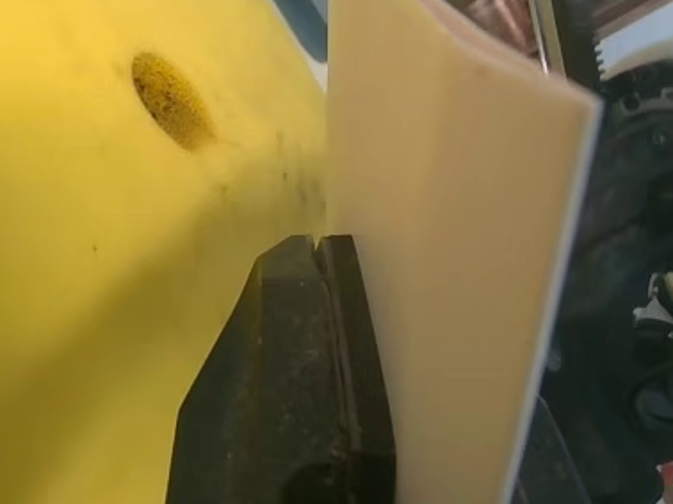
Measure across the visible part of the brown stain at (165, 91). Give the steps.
Actual size ≈ 3.8 cm
Opposite edges: (138, 56), (204, 143)
Apparent size = √((204 − 138)² + (143 − 56)²) = 109 px
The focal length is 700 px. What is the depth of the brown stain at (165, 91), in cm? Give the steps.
Distance from the camera = focal length × actual size / apparent size = 700 × 3.8 / 109 = 24.4 cm
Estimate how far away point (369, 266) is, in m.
0.07
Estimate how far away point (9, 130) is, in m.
0.18
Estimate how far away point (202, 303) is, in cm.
21.2
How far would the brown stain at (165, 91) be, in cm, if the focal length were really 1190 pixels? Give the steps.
Distance from the camera = focal length × actual size / apparent size = 1190 × 3.8 / 109 = 41.5 cm
